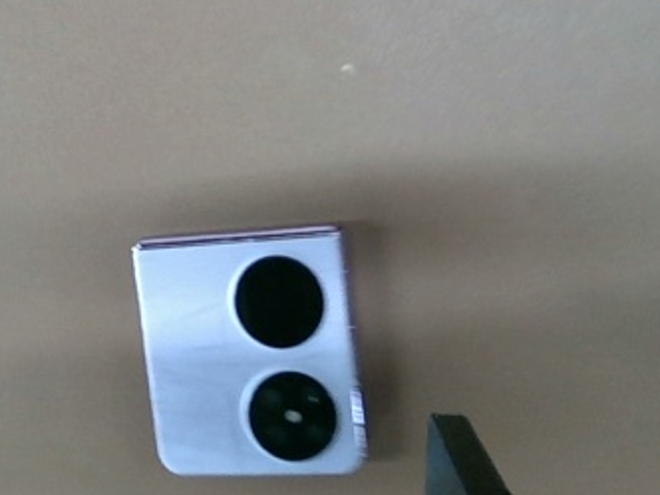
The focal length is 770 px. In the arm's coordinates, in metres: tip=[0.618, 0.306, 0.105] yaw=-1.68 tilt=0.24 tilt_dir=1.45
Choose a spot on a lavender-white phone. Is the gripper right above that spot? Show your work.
Lavender-white phone: pixel (249, 354)
Spot straight below the gripper: (289, 299)
Error right in the image ~ -0.014 m
Error up in the image ~ -0.020 m
Image right, in the arm's axes = (cos(yaw), sin(yaw)) = (cos(-1.68), sin(-1.68)) = (-0.109, -0.994)
Image up, in the arm's axes = (-sin(yaw), cos(yaw)) = (0.994, -0.109)
Move = error right * image right + error up * image up = -0.014 * (-0.109, -0.994) + (-0.020) * (0.994, -0.109) = (-0.018, 0.016) m
New position = tip + move = (0.618, 0.306) + (-0.018, 0.016) = (0.600, 0.322) m
Distance to move = sqrt((-0.018)**2 + 0.016**2) = 0.024 m
Lined up (within 0.02 m)? 0.024 >= 0.02, so no
